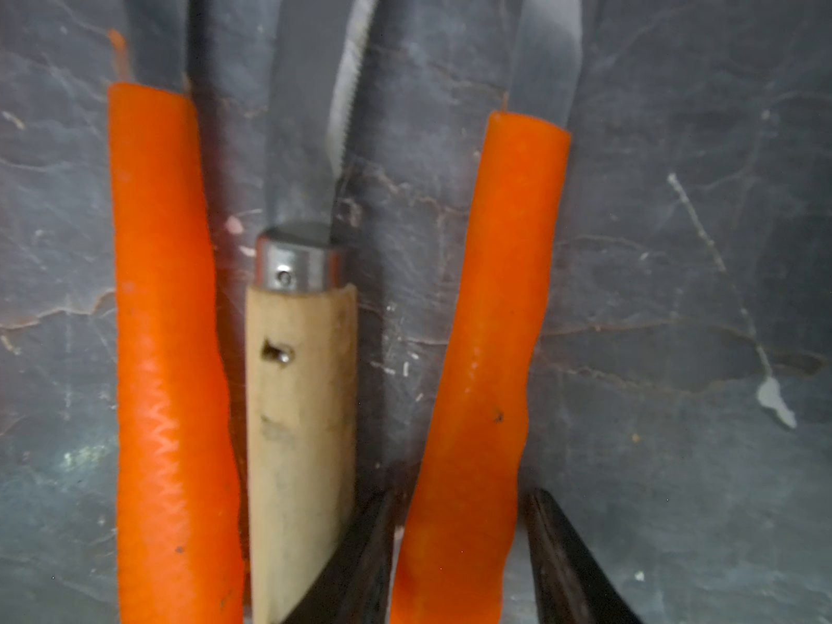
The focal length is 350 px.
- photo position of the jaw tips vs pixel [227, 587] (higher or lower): higher
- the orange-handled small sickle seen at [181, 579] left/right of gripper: left
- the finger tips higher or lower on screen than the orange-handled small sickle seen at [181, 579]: higher
